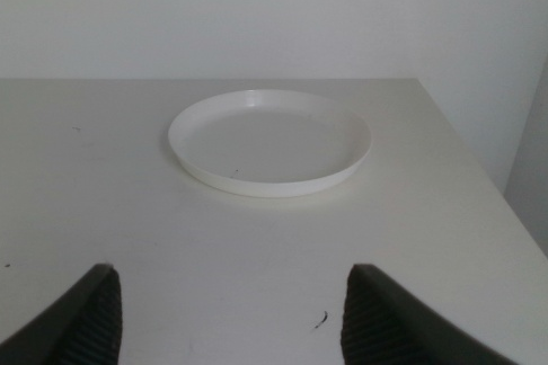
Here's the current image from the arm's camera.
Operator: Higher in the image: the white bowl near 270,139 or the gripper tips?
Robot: the white bowl near 270,139
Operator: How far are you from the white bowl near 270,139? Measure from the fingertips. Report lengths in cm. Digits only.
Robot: 38.1
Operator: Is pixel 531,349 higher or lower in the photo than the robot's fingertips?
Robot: lower
